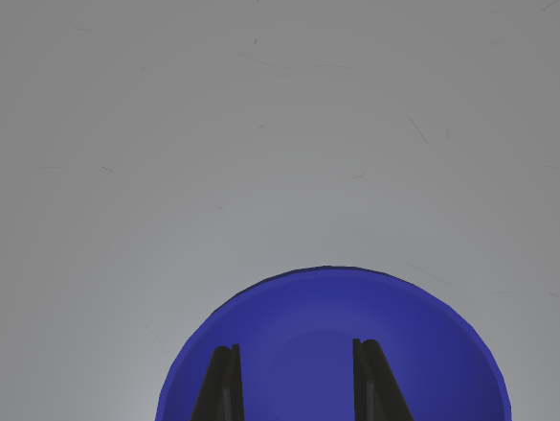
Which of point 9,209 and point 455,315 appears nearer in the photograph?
point 455,315

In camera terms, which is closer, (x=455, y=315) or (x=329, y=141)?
(x=455, y=315)

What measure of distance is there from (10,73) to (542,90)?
263 mm

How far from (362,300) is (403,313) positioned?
0.021 meters

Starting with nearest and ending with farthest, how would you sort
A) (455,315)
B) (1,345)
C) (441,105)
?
(455,315) → (441,105) → (1,345)

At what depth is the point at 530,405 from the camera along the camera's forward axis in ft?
0.828

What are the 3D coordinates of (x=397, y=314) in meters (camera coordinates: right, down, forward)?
(0.059, 0.052, 0.228)

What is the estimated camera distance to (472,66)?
0.736ft

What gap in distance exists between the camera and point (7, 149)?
232 mm

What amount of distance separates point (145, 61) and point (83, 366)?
0.165 meters

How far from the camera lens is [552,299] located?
243 mm

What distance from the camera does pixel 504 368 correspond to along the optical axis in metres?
0.249

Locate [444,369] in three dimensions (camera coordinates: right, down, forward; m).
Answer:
(0.083, 0.080, 0.228)

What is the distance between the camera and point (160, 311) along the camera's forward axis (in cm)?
24.5

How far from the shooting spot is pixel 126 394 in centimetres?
25.3

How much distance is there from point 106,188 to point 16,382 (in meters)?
0.121

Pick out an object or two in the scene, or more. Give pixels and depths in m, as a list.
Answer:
- bowl (318, 360): 0.245 m

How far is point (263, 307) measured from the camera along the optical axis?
22.8 centimetres
